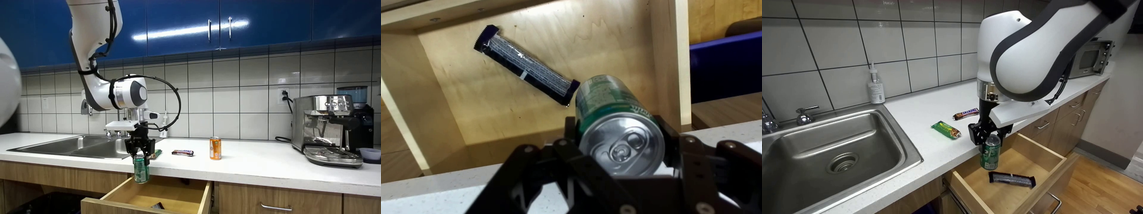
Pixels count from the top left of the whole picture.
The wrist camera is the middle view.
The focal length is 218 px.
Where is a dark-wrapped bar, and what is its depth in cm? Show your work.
Location: (528, 68)
Endpoints: (519, 78), (533, 55)
Size in the image = sqrt((533 - 519)^2 + (78 - 55)^2) = 27 px
True size: about 3.8 cm
Distance from the camera = focal length * true size / size in the image = 218 * 3.8 / 27 = 30.7 cm
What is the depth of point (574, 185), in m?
0.10
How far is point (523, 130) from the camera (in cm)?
37.4
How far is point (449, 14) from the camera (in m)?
0.27
